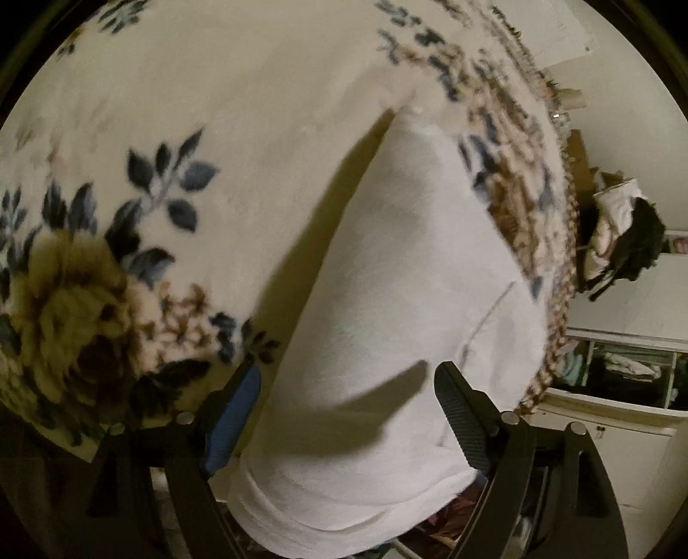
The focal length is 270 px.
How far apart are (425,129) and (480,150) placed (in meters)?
0.108

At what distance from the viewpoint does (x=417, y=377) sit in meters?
0.122

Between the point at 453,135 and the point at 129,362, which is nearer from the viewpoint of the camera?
the point at 129,362

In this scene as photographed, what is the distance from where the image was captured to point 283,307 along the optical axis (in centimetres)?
14.6

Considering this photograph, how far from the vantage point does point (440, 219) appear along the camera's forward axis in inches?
4.85

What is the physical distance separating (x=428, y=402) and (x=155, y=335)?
14.8cm

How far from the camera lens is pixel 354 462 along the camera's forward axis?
0.104 metres

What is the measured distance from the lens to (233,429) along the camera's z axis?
0.081 metres

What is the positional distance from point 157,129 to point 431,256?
0.152m

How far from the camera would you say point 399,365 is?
4.62 inches

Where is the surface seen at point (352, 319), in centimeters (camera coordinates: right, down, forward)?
(0.2, 1.1, 11.3)

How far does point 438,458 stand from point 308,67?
0.252m

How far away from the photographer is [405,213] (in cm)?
12.0

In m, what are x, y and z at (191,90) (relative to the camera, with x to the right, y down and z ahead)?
(-0.080, -0.105, 0.089)

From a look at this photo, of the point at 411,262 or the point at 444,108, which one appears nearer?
the point at 411,262

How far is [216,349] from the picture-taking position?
130 millimetres
